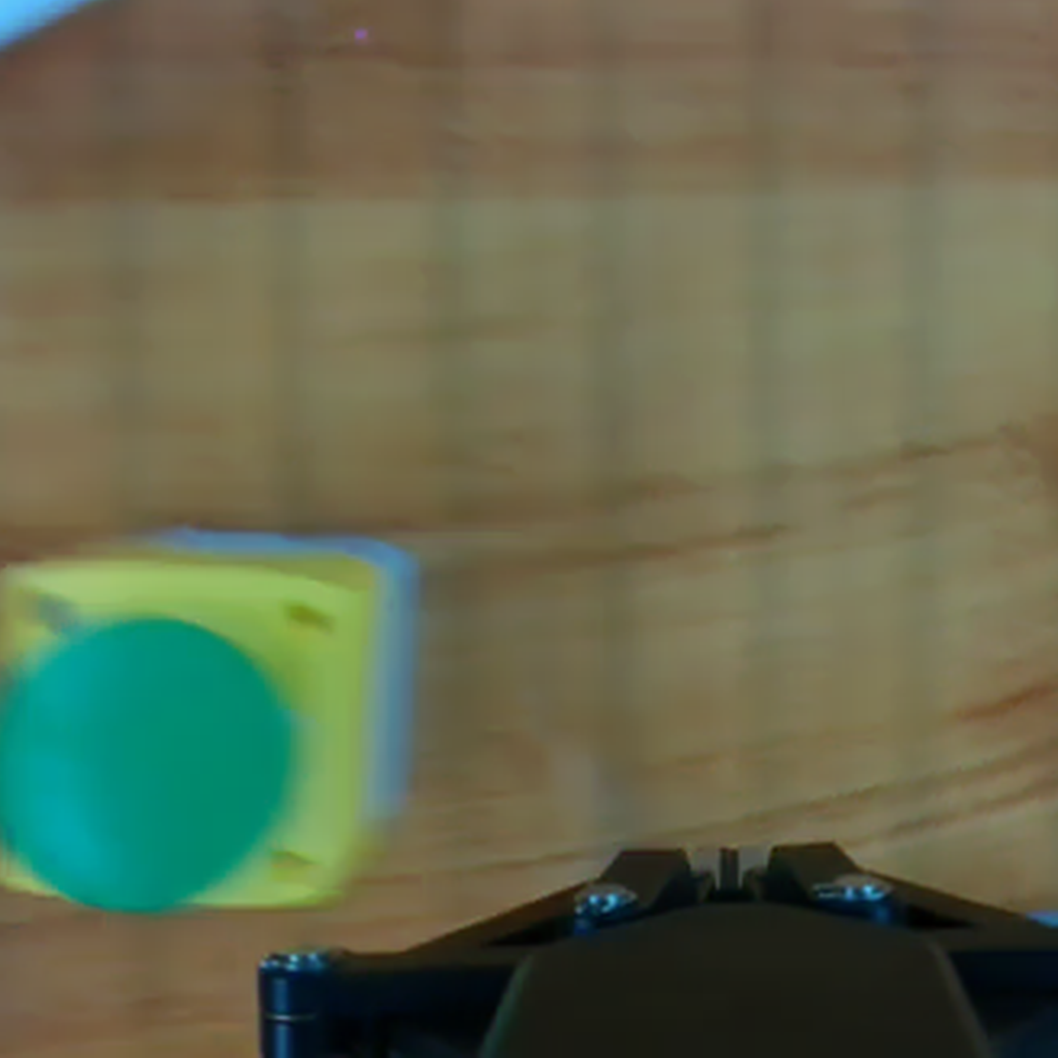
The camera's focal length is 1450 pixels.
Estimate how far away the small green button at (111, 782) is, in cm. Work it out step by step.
Real size ~ 6.0 cm
Opposite edges: (16, 856), (259, 669)
Size in the image = sqrt((259 - 16)**2 + (856 - 669)**2) = 307 px
Distance from the camera = focal length * real size / size in the image = 1450 * 6.0 / 307 = 28.3 cm
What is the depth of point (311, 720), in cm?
31.3
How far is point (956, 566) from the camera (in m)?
0.386
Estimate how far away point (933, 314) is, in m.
0.379
